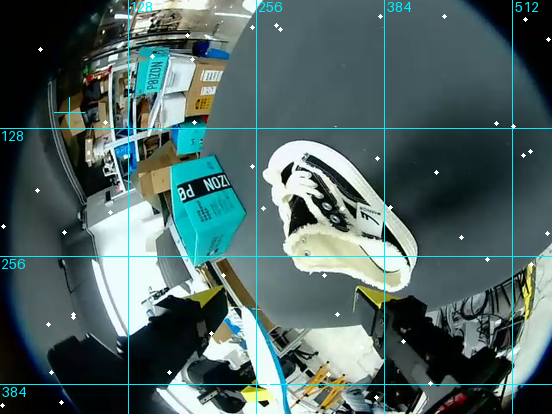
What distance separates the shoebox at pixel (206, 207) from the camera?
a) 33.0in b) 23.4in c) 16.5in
c) 16.5in
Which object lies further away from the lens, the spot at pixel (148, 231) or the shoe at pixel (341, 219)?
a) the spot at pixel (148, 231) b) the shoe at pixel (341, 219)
a) the spot at pixel (148, 231)
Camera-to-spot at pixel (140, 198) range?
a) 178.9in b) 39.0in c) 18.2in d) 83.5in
d) 83.5in
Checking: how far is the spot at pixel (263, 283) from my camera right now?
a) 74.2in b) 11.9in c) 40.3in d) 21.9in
d) 21.9in
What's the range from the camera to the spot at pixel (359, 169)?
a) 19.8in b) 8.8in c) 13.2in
b) 8.8in
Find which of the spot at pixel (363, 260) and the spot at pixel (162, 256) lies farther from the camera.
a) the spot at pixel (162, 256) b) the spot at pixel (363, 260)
a) the spot at pixel (162, 256)
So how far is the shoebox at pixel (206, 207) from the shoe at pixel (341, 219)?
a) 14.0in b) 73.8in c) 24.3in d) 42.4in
a) 14.0in
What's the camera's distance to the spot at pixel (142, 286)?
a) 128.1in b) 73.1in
b) 73.1in
